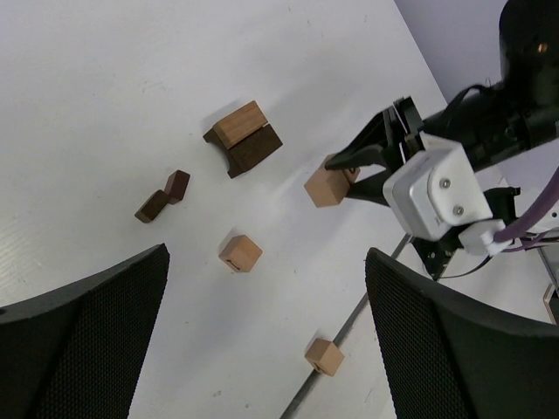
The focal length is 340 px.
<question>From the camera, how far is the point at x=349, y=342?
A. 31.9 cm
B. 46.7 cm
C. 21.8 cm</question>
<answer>B.</answer>
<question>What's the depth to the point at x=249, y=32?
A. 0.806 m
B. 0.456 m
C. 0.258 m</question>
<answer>B.</answer>
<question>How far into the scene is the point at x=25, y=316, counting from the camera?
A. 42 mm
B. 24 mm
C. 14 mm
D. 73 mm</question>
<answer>D.</answer>
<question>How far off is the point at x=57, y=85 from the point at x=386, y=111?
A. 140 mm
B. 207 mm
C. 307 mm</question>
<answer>C.</answer>
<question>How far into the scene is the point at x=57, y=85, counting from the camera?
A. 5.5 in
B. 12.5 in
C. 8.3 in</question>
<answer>B.</answer>
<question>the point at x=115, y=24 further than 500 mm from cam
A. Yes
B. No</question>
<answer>B.</answer>
